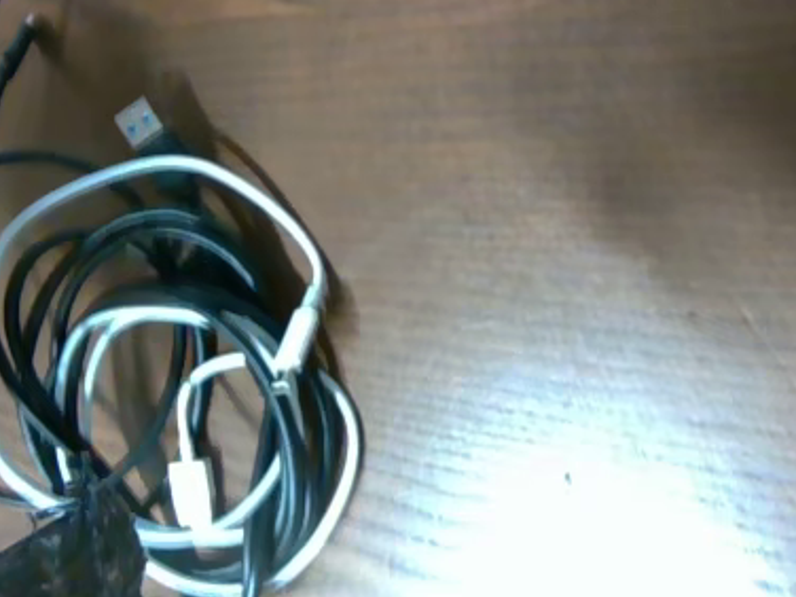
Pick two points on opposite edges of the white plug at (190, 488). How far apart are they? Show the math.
Real size ≈ 2.2 cm
Endpoints: (190, 460), (190, 526)
Size in pixels = 526 - 460 = 66 px
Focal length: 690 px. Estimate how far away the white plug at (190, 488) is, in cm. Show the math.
Depth = focal length × real size / size in pixels = 690 × 2.2 / 66 = 23.0 cm
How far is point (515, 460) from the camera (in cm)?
19.0
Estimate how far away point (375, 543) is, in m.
0.21
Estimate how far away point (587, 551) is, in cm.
18.2
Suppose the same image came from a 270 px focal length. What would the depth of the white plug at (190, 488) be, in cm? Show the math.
Depth = focal length × real size / size in pixels = 270 × 2.2 / 66 = 9.0 cm
